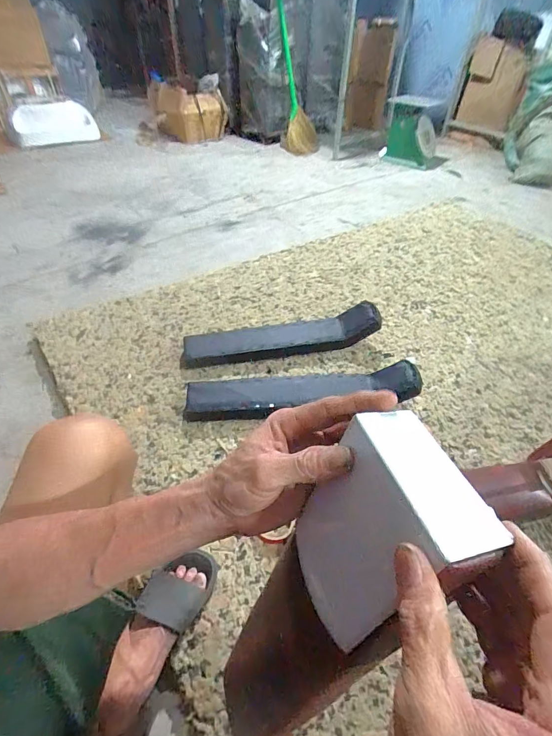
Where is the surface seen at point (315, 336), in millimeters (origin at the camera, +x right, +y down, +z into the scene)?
(118, -94, 1119)

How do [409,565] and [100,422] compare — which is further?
[100,422]

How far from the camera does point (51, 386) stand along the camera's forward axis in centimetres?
109.2

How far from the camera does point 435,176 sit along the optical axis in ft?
8.090

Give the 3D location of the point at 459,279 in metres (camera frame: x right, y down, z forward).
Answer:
(0.733, -0.355, 1.493)

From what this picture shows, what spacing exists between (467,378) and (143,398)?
3.042ft

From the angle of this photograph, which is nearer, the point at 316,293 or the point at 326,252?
the point at 316,293

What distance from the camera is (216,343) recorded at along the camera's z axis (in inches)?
43.28

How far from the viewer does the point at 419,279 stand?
1507mm

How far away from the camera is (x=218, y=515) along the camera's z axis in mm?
281

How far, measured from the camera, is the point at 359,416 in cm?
23.5

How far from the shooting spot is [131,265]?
1.615 m

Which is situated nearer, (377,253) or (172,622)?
(172,622)

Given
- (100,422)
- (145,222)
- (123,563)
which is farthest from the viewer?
(145,222)

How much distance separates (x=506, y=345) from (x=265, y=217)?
1317 mm

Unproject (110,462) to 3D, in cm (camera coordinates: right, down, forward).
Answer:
(-19.1, 11.0, 44.0)

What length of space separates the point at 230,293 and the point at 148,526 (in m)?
1.166

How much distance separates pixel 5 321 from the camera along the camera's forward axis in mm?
1371

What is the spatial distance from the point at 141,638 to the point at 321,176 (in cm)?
251.8

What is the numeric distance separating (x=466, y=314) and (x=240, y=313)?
0.803 meters

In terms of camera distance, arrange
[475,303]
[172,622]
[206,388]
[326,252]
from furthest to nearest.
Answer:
[326,252]
[475,303]
[206,388]
[172,622]

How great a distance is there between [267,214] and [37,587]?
196.2 centimetres

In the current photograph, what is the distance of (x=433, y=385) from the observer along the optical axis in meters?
1.073
